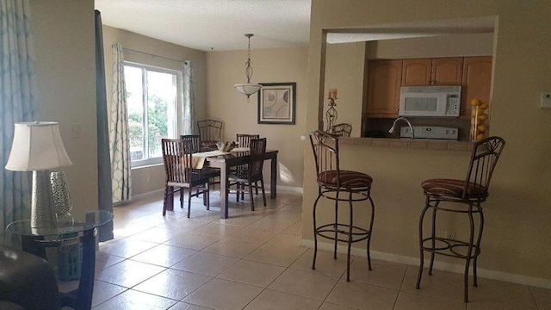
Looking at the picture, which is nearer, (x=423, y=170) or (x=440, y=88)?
(x=423, y=170)

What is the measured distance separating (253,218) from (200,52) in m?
3.65

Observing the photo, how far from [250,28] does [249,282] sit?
11.2 feet

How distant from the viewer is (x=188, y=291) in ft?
8.98

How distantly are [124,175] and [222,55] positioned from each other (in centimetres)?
292

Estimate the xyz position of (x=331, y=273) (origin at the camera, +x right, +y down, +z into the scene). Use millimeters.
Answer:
(464, 989, 3109)

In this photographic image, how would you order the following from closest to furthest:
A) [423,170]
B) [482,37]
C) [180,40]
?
[423,170]
[482,37]
[180,40]

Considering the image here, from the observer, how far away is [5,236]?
101 inches

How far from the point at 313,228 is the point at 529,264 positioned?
1.77 metres

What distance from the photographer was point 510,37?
288cm

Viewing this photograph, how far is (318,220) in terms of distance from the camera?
367cm

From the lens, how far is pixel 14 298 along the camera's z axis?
1.72 m

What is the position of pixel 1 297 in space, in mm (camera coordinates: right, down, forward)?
(-1270, 660, 1723)

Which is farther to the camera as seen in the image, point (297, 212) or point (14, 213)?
point (297, 212)

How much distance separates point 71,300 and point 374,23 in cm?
314

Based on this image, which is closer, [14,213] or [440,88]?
[14,213]

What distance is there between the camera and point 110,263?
3.21 m

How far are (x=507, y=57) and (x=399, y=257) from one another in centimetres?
187

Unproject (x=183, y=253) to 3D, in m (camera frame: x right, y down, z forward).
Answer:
(-0.85, 0.92, 3.47)

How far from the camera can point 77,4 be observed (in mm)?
3180

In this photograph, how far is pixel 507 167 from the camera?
2.96m

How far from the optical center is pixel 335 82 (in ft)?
18.4

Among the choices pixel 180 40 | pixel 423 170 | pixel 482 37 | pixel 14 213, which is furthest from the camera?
pixel 180 40
